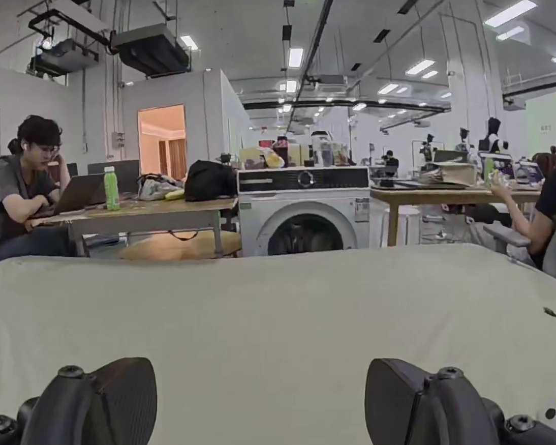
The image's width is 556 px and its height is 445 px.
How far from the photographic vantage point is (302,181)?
1.22 meters

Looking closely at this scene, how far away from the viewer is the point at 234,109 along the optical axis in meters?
6.75

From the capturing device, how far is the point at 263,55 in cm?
718.6

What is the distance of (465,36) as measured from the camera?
181.86 inches

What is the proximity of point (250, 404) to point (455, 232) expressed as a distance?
3772mm

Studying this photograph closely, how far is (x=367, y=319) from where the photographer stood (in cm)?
50.6

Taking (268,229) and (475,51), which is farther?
(475,51)

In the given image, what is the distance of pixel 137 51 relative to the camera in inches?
166.40

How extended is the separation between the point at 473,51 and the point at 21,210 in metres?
7.50

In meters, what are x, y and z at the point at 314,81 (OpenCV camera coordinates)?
(1.052, -3.943, 7.458)

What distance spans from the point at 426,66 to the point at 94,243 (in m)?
7.78

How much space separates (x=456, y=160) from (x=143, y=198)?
166.9cm

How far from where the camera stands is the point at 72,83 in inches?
182.05

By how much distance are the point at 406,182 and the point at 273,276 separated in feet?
3.01

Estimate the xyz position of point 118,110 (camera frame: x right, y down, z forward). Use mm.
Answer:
(-3445, -2502, 5397)

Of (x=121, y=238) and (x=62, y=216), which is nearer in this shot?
(x=62, y=216)

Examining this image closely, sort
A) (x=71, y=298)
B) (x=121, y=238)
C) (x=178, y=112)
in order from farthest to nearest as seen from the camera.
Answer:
(x=178, y=112) > (x=121, y=238) > (x=71, y=298)

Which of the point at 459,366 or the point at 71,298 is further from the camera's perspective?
the point at 71,298

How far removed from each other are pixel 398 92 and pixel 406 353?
8607 millimetres

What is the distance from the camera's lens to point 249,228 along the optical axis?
4.122ft

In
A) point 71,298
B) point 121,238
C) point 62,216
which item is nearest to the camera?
point 71,298

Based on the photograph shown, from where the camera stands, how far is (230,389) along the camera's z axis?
0.34 m

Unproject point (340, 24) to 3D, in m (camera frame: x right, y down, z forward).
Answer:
(1.807, -5.509, 6.778)
